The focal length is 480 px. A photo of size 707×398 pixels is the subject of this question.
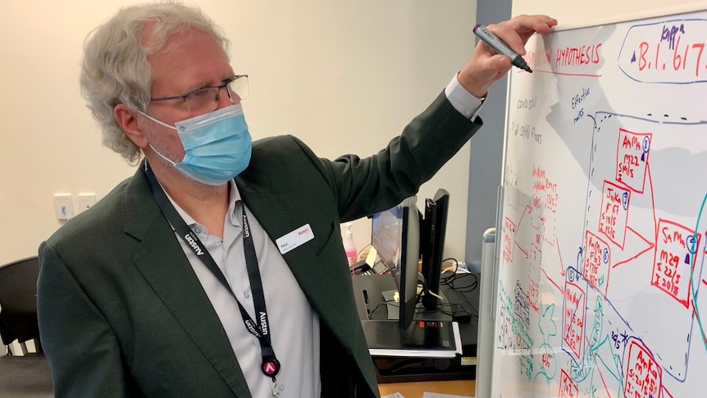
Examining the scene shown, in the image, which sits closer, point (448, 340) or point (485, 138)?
point (448, 340)

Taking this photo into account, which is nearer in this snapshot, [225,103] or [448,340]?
[225,103]

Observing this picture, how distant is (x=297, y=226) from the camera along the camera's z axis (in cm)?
108

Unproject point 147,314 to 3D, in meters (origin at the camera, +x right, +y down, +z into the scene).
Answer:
(-0.38, 0.21, 0.89)

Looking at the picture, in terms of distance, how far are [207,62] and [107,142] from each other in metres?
0.29

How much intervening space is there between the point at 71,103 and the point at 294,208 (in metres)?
1.69

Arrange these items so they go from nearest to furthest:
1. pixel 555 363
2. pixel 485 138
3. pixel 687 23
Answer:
1. pixel 687 23
2. pixel 555 363
3. pixel 485 138

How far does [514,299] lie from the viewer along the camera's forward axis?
116cm

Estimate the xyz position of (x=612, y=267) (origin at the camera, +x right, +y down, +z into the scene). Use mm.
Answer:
(401, 105, 750)

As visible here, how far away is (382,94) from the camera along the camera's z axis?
231 cm

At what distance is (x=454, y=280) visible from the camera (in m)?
2.01

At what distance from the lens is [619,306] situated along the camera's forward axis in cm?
74

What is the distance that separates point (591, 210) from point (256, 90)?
5.83ft

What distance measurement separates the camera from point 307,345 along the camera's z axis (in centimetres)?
106

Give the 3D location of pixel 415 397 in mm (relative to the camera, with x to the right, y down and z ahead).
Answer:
(190, 609, 1487)

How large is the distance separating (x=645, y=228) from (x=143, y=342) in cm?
85

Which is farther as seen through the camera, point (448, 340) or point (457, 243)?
point (457, 243)

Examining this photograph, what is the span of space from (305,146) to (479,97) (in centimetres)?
43

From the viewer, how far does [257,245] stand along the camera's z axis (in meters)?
1.04

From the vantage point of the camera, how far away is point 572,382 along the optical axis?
894 millimetres

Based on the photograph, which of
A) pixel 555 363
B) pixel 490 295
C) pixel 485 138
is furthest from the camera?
pixel 485 138

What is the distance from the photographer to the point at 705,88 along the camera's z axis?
557 millimetres

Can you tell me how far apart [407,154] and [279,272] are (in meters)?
0.41
